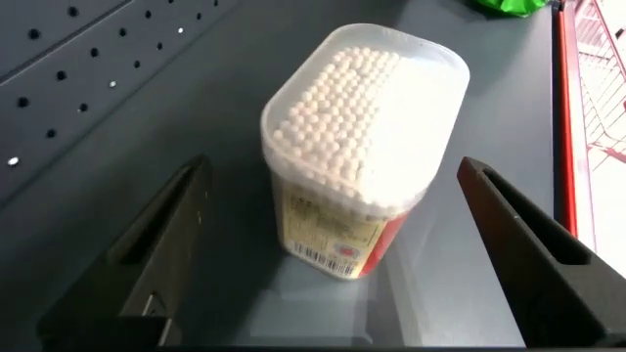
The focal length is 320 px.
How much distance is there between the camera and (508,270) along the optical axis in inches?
3.73

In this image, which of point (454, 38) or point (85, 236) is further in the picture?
point (454, 38)

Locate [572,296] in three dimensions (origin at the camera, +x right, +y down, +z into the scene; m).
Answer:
(0.059, 0.026, 0.072)

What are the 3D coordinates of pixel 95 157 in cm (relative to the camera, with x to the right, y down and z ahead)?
(-13.5, -1.5, 20.1)

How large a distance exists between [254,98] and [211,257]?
0.117 meters

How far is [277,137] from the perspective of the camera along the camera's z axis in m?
0.102

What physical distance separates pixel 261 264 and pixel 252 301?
0.72 inches

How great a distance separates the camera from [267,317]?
0.485 feet

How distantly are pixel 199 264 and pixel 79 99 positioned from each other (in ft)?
0.438

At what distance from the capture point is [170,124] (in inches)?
8.41

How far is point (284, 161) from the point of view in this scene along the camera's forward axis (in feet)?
0.322

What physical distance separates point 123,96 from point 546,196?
28.2cm

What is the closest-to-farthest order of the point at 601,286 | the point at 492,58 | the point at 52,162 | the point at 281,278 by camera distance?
the point at 601,286, the point at 281,278, the point at 52,162, the point at 492,58

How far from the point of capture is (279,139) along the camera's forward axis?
0.102 meters

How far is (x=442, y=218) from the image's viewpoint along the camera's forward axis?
17.2 cm

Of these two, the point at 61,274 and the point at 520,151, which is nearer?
the point at 61,274

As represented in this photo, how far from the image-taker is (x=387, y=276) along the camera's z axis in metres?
0.156

